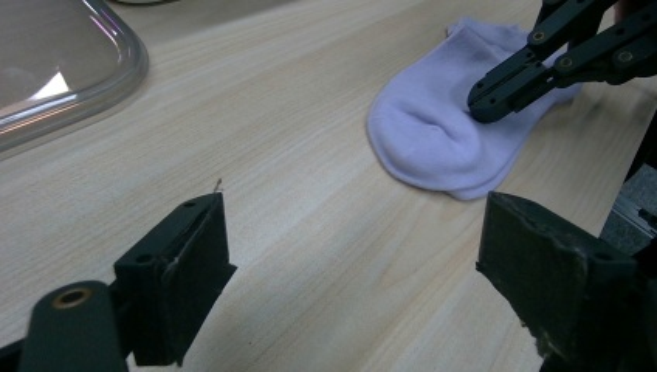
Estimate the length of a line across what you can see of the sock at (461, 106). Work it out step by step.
Actual span: about 8.5 cm
Edge pixels: (417, 62), (513, 158)
Span in the image = sqrt((513 - 417)^2 + (158 - 62)^2) = 136 px
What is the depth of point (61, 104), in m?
0.143
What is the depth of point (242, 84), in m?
0.179
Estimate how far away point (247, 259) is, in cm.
12.9
